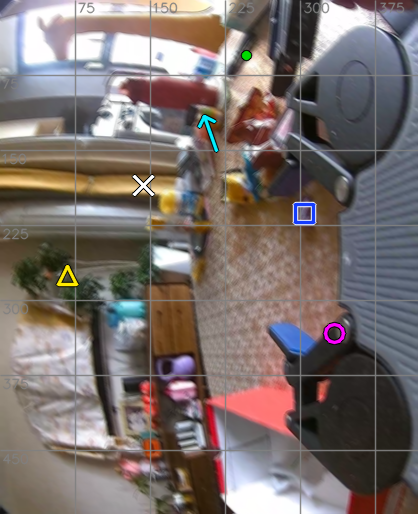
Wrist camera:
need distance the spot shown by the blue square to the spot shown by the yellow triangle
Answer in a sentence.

The direct distance between the spot shown by the blue square and the spot shown by the yellow triangle works out to 1.711 m.

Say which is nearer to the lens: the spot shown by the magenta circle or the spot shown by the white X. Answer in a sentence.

Of the spot shown by the magenta circle and the spot shown by the white X, the shallower in depth is the spot shown by the magenta circle.

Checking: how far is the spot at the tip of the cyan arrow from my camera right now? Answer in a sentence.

From the viewpoint of this photo, the spot at the tip of the cyan arrow is 0.492 m away.

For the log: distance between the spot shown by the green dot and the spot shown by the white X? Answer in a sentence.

The straight-line distance between the spot shown by the green dot and the spot shown by the white X is 1.317 m.

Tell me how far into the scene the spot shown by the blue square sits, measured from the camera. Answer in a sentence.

The spot shown by the blue square lies at roughly 0.282 m from the camera.

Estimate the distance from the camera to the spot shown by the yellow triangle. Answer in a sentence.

Looking through the camera, the spot shown by the yellow triangle is about 1.515 m away.

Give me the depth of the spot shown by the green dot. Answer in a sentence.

Along the camera's viewing axis, the spot shown by the green dot is 0.407 m out.

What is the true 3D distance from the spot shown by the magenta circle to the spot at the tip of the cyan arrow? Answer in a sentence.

From the spot shown by the magenta circle to the spot at the tip of the cyan arrow it is 0.557 m.

